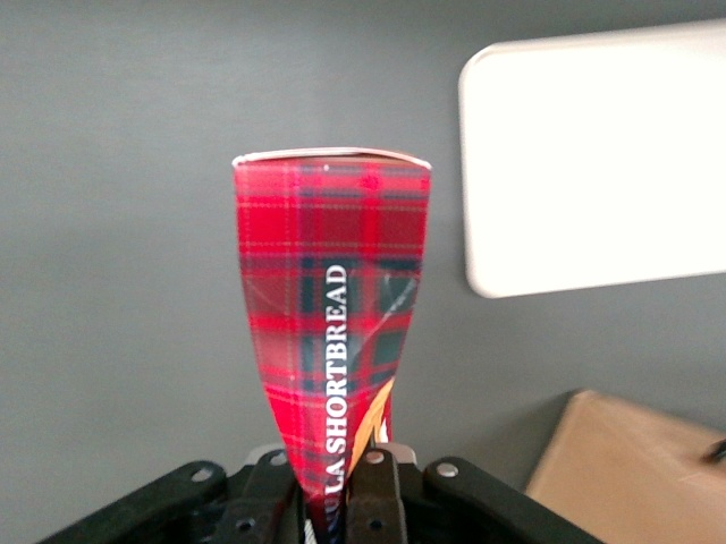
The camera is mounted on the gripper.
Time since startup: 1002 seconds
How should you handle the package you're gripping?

I should hold it with a light, steady grip so I don't crush the packaging or break what may be inside.

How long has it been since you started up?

1002 seconds

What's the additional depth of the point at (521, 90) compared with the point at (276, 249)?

Roughly 350 mm.

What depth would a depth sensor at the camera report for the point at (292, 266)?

Roughly 94 mm.

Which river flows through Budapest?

The Danube

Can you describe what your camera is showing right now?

My black gripper is holding a tartan package with shortbread lettering above a grey surface, with a white rounded rectangular object at the upper right and a tan-brown object at the lower right.

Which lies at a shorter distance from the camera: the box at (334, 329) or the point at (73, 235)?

The box at (334, 329).

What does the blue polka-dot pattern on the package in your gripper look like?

The package actually has a tartan pattern, mostly red with dark green, rather than blue polka dots.

